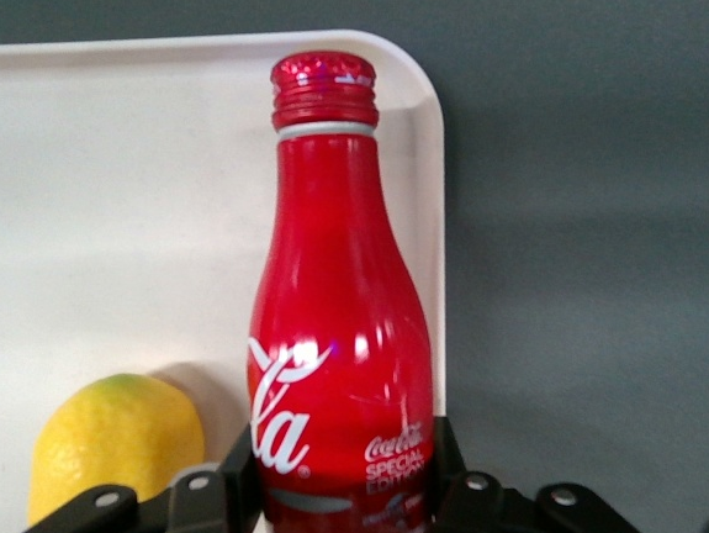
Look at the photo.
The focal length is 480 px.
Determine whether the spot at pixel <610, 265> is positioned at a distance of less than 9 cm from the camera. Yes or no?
No.
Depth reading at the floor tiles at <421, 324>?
No floor tiles visible.
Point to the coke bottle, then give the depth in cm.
<342, 363>, 10.8 cm
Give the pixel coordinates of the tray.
<122, 165>
